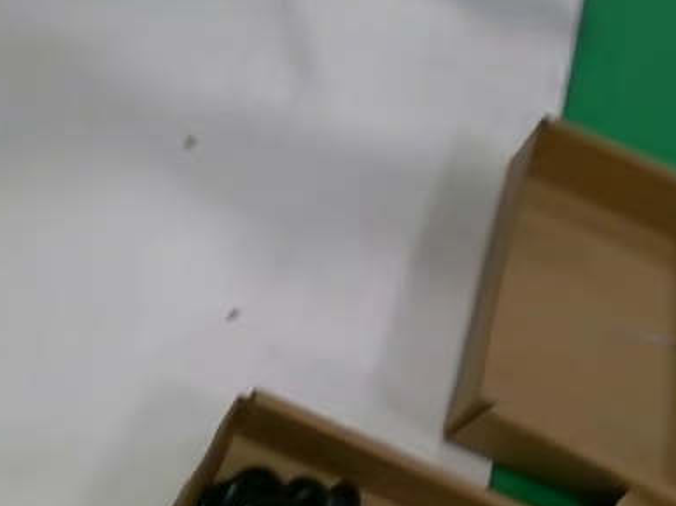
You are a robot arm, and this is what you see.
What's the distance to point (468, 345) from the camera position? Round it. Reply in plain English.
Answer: 43 cm from the camera.
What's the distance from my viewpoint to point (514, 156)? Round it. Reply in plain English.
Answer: About 55 cm.
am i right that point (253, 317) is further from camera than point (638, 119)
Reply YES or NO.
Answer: NO
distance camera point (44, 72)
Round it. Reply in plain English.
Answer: Point (44, 72) sits about 48 cm away.
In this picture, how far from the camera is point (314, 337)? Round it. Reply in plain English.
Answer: It's roughly 41 cm from the lens.
